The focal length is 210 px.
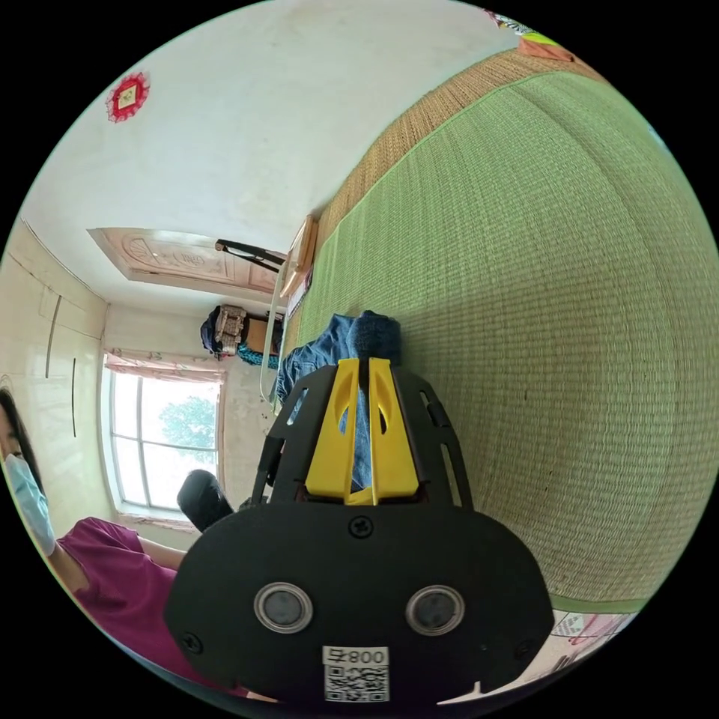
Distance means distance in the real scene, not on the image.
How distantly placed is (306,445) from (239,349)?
9.528 ft

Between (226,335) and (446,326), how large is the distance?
2.67 metres

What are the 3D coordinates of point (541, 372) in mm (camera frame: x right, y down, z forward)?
(168, 7, 156)

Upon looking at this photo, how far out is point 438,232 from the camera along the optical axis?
0.948 feet

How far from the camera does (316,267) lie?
858mm

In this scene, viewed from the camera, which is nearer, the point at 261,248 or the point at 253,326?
the point at 261,248

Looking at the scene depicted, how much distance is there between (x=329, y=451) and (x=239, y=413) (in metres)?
3.69

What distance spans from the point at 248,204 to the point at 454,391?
1.30 metres

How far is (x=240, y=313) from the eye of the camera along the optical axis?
2349mm

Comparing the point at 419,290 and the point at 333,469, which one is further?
the point at 419,290

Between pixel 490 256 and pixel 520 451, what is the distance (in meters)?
0.22

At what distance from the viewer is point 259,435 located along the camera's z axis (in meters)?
3.23

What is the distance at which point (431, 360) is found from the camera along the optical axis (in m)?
0.28

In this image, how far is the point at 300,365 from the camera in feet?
2.36

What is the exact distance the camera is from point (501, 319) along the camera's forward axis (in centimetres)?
19.9

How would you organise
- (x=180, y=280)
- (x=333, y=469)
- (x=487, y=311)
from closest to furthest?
1. (x=333, y=469)
2. (x=487, y=311)
3. (x=180, y=280)

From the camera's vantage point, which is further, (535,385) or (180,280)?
(180,280)

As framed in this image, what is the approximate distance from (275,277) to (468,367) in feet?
6.91

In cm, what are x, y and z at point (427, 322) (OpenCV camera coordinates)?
(9.4, -6.2, 29.6)

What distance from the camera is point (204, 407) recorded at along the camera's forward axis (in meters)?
2.86

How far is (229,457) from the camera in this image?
2.98m

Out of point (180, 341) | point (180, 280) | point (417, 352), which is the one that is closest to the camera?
point (417, 352)

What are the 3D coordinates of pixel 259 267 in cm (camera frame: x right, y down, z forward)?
(-94.9, -89.6, 168.4)
